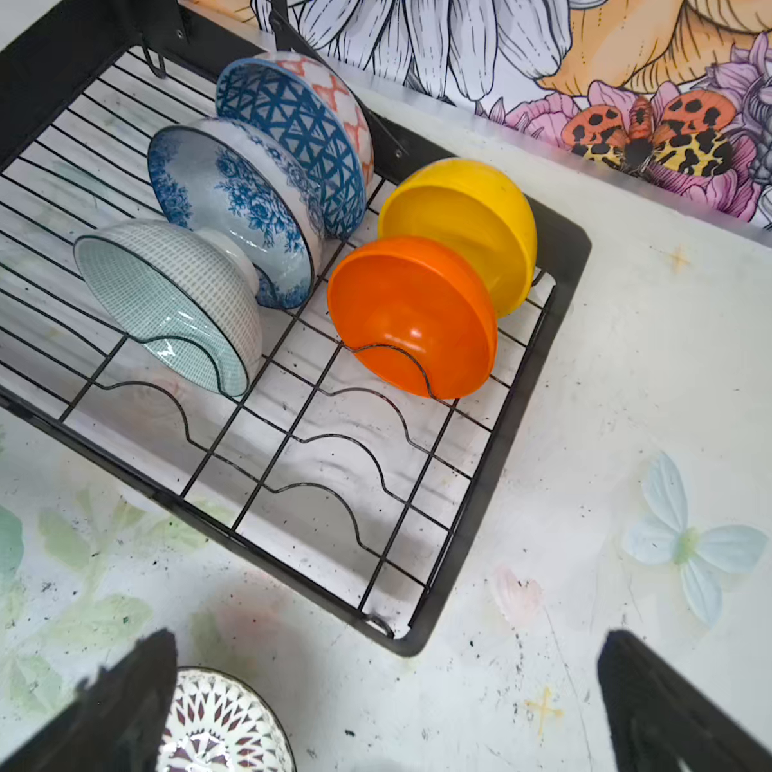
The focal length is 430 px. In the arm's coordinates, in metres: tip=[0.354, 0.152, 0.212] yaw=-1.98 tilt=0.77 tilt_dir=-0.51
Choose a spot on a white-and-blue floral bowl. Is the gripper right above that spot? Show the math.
White-and-blue floral bowl: pixel (231, 188)
Going straight down, the gripper lands at: (354, 586)
Error right in the picture ~ -0.092 m
Error up in the picture ~ 0.248 m
Picture right, in the arm's axes = (cos(yaw), sin(yaw)) = (cos(-1.98), sin(-1.98)) = (-0.398, -0.917)
Picture up, in the arm's axes = (-sin(yaw), cos(yaw)) = (0.917, -0.398)
Move = error right * picture right + error up * picture up = -0.092 * (-0.398, -0.917) + 0.248 * (0.917, -0.398) = (0.264, -0.014) m
Target = tip + move = (0.354, 0.152) + (0.264, -0.014) = (0.618, 0.138) m
Length of the move = sqrt(0.264**2 + (-0.014)**2) = 0.264 m
Lined up (within 0.02 m)? 0.264 >= 0.02, so no
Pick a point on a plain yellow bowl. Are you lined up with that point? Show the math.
Plain yellow bowl: pixel (459, 204)
Going straight down, the gripper lands at: (354, 586)
Error right in the picture ~ 0.059 m
Error up in the picture ~ 0.214 m
Picture right, in the arm's axes = (cos(yaw), sin(yaw)) = (cos(-1.98), sin(-1.98)) = (-0.398, -0.917)
Picture up, in the arm's axes = (-sin(yaw), cos(yaw)) = (0.917, -0.398)
Move = error right * picture right + error up * picture up = 0.059 * (-0.398, -0.917) + 0.214 * (0.917, -0.398) = (0.173, -0.139) m
Target = tip + move = (0.354, 0.152) + (0.173, -0.139) = (0.527, 0.013) m
Length of the move = sqrt(0.173**2 + (-0.139)**2) = 0.222 m
Lined up (within 0.02 m)? 0.222 >= 0.02, so no
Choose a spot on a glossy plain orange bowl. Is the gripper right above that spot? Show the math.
Glossy plain orange bowl: pixel (408, 296)
Going straight down, the gripper lands at: (354, 586)
Error right in the picture ~ 0.030 m
Error up in the picture ~ 0.170 m
Picture right, in the arm's axes = (cos(yaw), sin(yaw)) = (cos(-1.98), sin(-1.98)) = (-0.398, -0.917)
Picture up, in the arm's axes = (-sin(yaw), cos(yaw)) = (0.917, -0.398)
Move = error right * picture right + error up * picture up = 0.030 * (-0.398, -0.917) + 0.170 * (0.917, -0.398) = (0.144, -0.095) m
Target = tip + move = (0.354, 0.152) + (0.144, -0.095) = (0.498, 0.057) m
Length of the move = sqrt(0.144**2 + (-0.095)**2) = 0.173 m
Lined up (within 0.02 m)? 0.173 >= 0.02, so no
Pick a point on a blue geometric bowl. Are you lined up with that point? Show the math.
Blue geometric bowl: pixel (266, 94)
Going straight down, the gripper lands at: (354, 586)
Error right in the picture ~ -0.061 m
Error up in the picture ~ 0.261 m
Picture right, in the arm's axes = (cos(yaw), sin(yaw)) = (cos(-1.98), sin(-1.98)) = (-0.398, -0.917)
Picture up, in the arm's axes = (-sin(yaw), cos(yaw)) = (0.917, -0.398)
Move = error right * picture right + error up * picture up = -0.061 * (-0.398, -0.917) + 0.261 * (0.917, -0.398) = (0.264, -0.048) m
Target = tip + move = (0.354, 0.152) + (0.264, -0.048) = (0.618, 0.104) m
Length of the move = sqrt(0.264**2 + (-0.048)**2) = 0.268 m
Lined up (within 0.02 m)? 0.268 >= 0.02, so no
